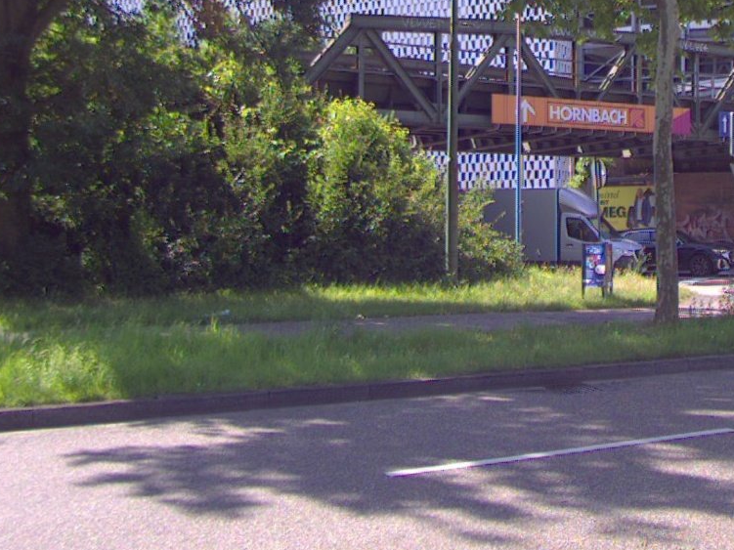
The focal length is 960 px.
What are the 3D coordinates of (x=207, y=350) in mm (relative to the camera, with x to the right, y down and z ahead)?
(-1694, 769, 10843)

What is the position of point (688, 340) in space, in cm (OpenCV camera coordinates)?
(395, 78, 1151)

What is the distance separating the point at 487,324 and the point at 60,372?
6.81 m

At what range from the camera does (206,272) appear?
830 inches

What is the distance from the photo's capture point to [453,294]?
18.3 m

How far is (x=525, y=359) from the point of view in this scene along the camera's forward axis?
1048 centimetres

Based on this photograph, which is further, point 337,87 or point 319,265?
point 337,87

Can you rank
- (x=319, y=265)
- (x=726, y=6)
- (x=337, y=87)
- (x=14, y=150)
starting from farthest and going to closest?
1. (x=337, y=87)
2. (x=319, y=265)
3. (x=14, y=150)
4. (x=726, y=6)

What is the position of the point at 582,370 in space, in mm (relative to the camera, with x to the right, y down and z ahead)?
(2398, 1020, 10513)

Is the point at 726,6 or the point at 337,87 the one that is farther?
the point at 337,87

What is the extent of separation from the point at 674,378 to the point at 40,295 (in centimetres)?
1141

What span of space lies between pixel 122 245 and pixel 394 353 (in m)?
11.4

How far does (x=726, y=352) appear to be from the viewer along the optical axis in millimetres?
11445

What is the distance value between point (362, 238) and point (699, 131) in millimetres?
20947

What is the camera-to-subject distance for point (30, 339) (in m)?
11.4

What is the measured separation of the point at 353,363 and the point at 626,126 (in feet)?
93.6

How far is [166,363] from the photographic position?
31.4ft

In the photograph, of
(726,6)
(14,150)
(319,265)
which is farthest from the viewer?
(319,265)

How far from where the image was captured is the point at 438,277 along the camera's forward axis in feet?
71.3

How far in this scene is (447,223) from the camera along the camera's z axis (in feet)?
71.4

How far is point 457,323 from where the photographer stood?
14.0 m

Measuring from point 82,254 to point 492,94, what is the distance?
1779 cm

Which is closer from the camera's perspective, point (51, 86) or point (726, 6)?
point (726, 6)
